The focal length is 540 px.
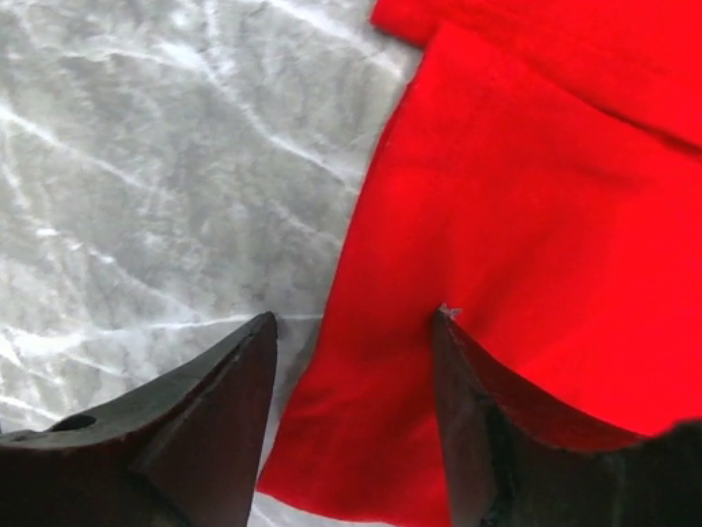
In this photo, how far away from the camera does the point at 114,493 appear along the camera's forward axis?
0.06 m

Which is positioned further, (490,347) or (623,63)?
(490,347)

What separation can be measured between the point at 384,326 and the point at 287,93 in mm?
65

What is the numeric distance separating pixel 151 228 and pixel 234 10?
5.9cm

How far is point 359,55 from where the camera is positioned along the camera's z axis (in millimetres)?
123

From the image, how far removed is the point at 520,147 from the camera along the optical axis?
5.02 inches

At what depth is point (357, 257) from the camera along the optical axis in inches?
5.46

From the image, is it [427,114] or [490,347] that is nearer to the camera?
[427,114]

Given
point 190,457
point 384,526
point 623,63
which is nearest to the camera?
point 190,457

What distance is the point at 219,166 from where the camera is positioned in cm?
13.5

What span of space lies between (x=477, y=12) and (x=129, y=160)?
9.0cm

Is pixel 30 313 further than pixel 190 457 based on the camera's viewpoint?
Yes

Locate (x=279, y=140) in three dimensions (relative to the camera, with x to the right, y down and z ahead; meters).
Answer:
(-0.018, -0.030, 0.131)

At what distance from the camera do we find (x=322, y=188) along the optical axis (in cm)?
13.6

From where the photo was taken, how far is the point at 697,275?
13.7 cm

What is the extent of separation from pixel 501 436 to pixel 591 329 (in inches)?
3.38

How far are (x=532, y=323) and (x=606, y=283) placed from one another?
0.02 metres

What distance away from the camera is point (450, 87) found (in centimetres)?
12.3

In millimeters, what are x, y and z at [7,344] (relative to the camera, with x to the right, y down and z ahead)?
(-100, 24, 158)

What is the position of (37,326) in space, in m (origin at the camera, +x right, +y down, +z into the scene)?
(-0.090, 0.018, 0.156)

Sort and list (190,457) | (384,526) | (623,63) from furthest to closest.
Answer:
1. (384,526)
2. (623,63)
3. (190,457)

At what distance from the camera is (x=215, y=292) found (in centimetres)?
14.9

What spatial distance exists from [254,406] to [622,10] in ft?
0.39
